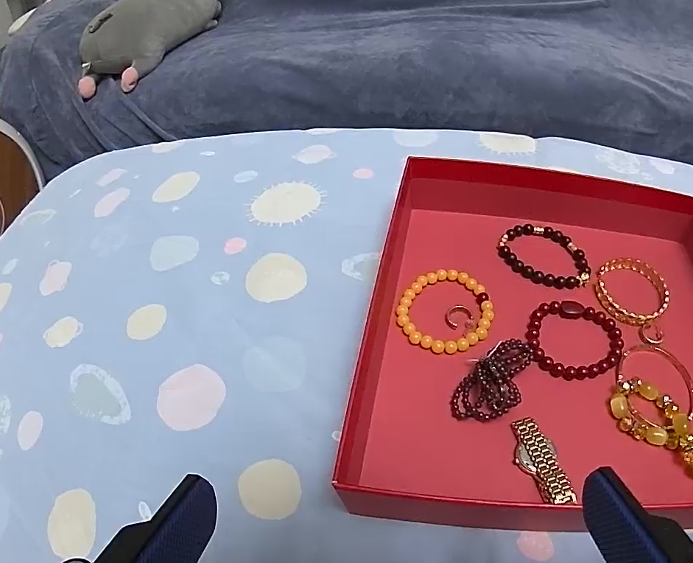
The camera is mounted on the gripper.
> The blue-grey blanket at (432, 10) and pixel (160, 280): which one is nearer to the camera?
Pixel (160, 280), by the look of it.
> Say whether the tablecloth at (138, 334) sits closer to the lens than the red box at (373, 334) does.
no
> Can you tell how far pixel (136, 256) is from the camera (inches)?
It's about 14.5 in away.
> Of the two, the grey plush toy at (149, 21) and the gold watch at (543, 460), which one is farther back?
The grey plush toy sits farther back.
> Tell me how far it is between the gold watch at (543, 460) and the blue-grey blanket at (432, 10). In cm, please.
107.6 cm or so.
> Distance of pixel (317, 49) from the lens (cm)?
The camera is 84.5 cm from pixel (317, 49).
